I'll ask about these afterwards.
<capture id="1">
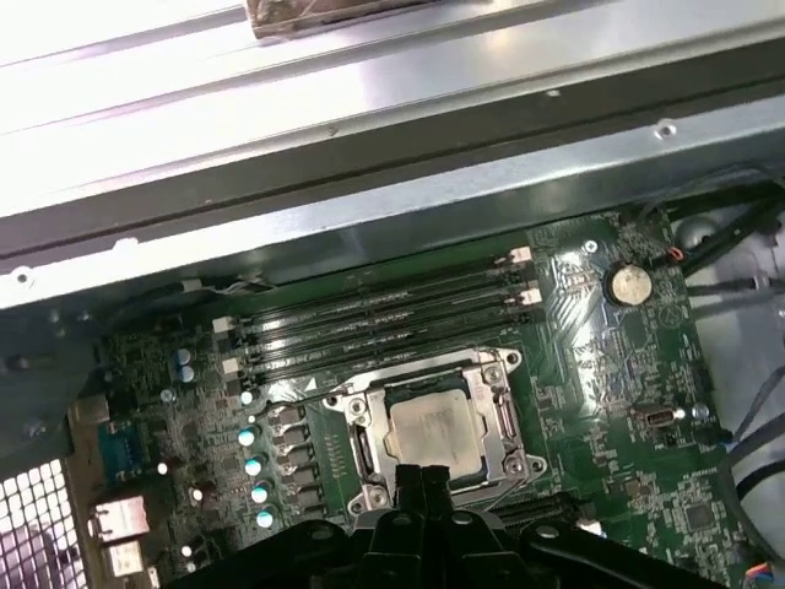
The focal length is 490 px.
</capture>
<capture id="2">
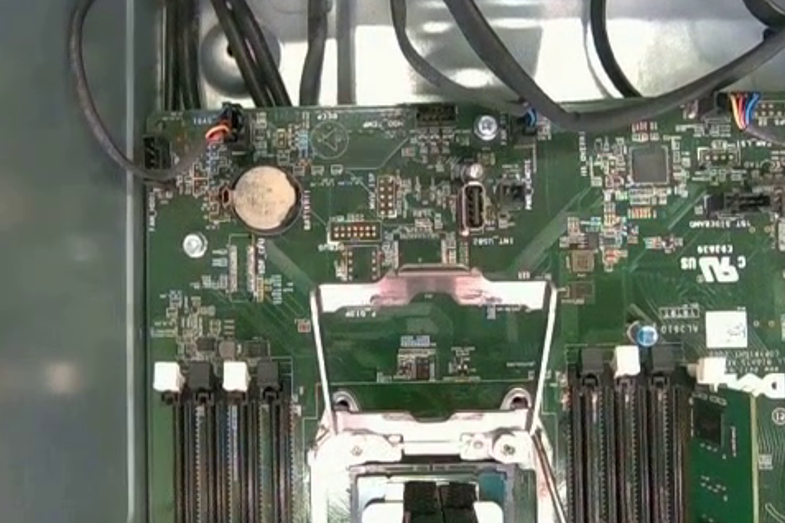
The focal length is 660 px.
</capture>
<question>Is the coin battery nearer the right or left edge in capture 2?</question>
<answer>left</answer>
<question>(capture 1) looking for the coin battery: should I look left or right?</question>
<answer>right</answer>
